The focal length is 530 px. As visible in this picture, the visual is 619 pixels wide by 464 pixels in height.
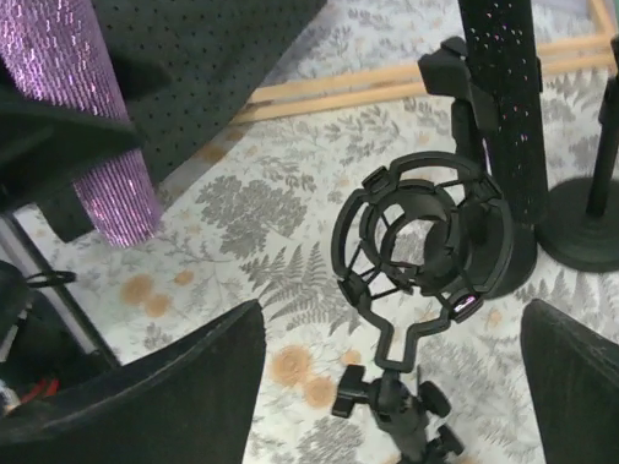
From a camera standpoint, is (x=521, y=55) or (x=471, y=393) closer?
(x=521, y=55)

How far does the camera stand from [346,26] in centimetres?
81.9

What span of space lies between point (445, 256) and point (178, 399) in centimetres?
19.0

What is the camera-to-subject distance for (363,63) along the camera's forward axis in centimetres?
74.8

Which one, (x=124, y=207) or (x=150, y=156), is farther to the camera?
(x=150, y=156)

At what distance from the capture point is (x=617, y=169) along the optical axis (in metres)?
0.510

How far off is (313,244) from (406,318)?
0.142 metres

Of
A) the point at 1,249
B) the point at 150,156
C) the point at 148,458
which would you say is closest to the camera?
the point at 148,458

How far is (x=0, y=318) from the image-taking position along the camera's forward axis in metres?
0.488

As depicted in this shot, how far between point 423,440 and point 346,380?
0.074 meters

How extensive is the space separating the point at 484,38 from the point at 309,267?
1.068ft

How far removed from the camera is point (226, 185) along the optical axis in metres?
0.674

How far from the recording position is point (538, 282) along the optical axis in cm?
46.5

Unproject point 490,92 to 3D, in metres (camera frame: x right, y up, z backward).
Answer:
(0.107, 0.083, -0.302)

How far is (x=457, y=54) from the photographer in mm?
343

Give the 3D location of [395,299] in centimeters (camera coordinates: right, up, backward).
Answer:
(8.3, -6.5, -50.2)

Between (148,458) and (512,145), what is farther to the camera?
(512,145)

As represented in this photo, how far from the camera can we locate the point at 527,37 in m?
0.279

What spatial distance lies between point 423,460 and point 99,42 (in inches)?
11.08

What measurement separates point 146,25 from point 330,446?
18.48 inches

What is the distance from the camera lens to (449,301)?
256mm

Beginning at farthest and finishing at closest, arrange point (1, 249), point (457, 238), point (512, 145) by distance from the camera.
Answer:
point (1, 249)
point (512, 145)
point (457, 238)

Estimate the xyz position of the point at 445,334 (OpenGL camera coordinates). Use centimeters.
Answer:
(12.3, -9.3, -46.4)
